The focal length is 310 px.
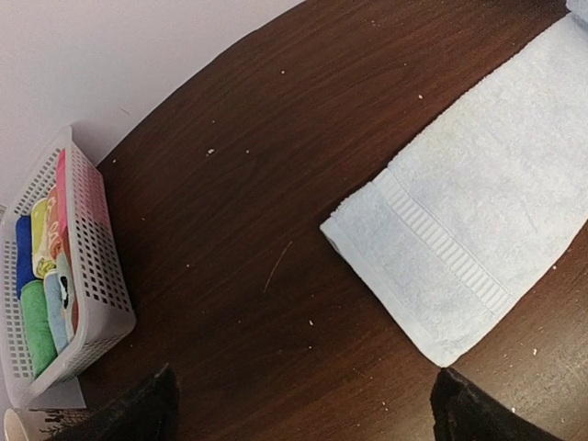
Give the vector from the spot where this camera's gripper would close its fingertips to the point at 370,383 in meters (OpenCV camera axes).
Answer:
(0.055, 0.073, 0.135)

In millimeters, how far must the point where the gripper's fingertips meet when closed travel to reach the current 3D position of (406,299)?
159

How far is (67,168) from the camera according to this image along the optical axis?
0.998ft

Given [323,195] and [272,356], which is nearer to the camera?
[272,356]

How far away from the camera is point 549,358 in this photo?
18.1 centimetres

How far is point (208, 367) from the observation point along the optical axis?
0.917 feet

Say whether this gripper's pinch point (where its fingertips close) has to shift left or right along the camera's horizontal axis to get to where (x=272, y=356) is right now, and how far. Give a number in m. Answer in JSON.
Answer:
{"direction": "left", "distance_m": 0.028}

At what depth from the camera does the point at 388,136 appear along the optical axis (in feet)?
0.946

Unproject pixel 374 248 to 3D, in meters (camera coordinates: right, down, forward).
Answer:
(0.060, 0.015, 0.250)

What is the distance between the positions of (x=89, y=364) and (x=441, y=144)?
1.590ft

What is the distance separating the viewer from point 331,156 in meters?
0.303

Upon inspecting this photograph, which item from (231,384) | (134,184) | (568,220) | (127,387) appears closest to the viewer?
(568,220)

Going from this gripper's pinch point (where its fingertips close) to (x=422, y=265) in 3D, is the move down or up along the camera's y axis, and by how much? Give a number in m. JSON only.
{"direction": "up", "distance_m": 0.024}

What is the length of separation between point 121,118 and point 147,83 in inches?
2.95

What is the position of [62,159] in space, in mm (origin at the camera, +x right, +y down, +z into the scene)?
(-365, -107, 365)

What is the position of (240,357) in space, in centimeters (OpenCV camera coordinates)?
(-5.8, 12.1, 27.2)

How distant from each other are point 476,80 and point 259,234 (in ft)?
0.942

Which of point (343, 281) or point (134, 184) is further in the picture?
point (134, 184)

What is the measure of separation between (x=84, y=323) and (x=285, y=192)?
0.749ft

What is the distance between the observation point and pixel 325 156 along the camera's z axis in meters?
0.305

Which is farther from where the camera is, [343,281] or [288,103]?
[288,103]

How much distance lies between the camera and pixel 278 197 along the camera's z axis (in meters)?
0.309

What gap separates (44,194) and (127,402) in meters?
0.529

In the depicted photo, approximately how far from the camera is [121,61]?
0.351 meters

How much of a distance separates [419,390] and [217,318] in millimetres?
199

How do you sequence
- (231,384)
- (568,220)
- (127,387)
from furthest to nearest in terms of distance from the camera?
(127,387) > (231,384) > (568,220)

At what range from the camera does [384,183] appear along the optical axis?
0.861 feet
